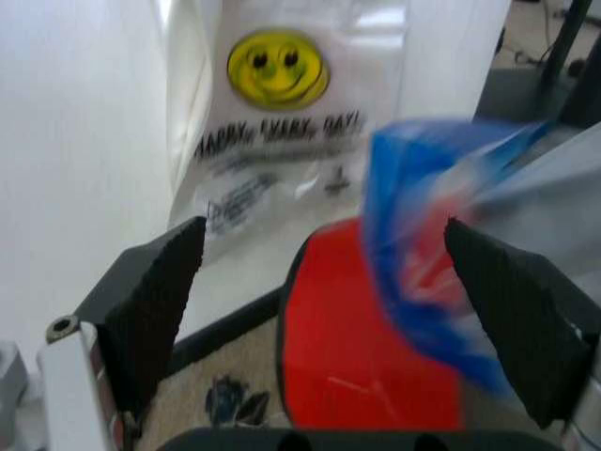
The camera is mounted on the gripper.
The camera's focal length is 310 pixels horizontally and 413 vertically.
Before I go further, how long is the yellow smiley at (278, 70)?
0.117 metres
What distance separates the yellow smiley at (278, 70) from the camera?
0.353 metres
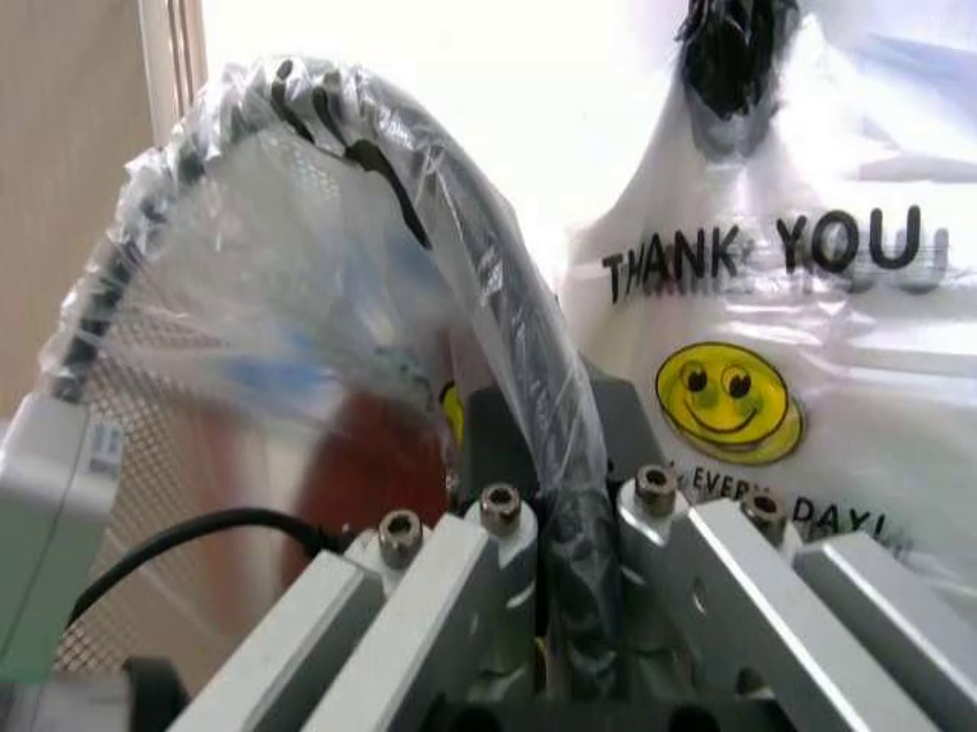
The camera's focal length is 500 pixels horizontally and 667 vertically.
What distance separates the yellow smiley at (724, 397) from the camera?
0.384 metres
